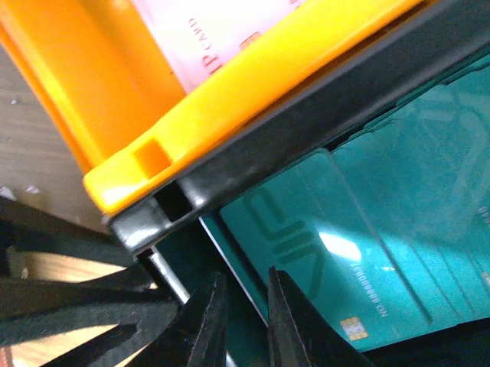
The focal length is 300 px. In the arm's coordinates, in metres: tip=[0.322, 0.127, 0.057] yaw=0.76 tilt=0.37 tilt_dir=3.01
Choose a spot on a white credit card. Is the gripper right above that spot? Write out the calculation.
White credit card: at (200, 34)
Spot straight below the gripper: (266, 247)
Error right in the image: about -0.026 m
Error up in the image: about 0.088 m
Image right, in the arm's axes = (cos(yaw), sin(yaw)) = (cos(0.76), sin(0.76)) = (0.725, 0.689)
Image up, in the arm's axes = (-sin(yaw), cos(yaw)) = (-0.689, 0.725)
Move = error right * image right + error up * image up = -0.026 * (0.725, 0.689) + 0.088 * (-0.689, 0.725) = (-0.079, 0.046) m
Goal = tip + move = (0.322, 0.127) + (-0.079, 0.046) = (0.243, 0.173) m
Distance to move = sqrt((-0.079)^2 + 0.046^2) = 0.091 m
Lined up (within 0.02 m)? 0.091 >= 0.02, so no
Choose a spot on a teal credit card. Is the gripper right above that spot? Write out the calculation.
Teal credit card: at (377, 223)
Spot straight below the gripper: (266, 247)
Error right in the image: about 0.044 m
Error up in the image: about 0.013 m
Image right, in the arm's axes = (cos(yaw), sin(yaw)) = (cos(0.76), sin(0.76)) = (0.725, 0.689)
Image up, in the arm's axes = (-sin(yaw), cos(yaw)) = (-0.689, 0.725)
Move = error right * image right + error up * image up = 0.044 * (0.725, 0.689) + 0.013 * (-0.689, 0.725) = (0.023, 0.040) m
Goal = tip + move = (0.322, 0.127) + (0.023, 0.040) = (0.345, 0.167) m
Distance to move = sqrt(0.023^2 + 0.040^2) = 0.046 m
Lined up (within 0.02 m)? 0.046 >= 0.02, so no
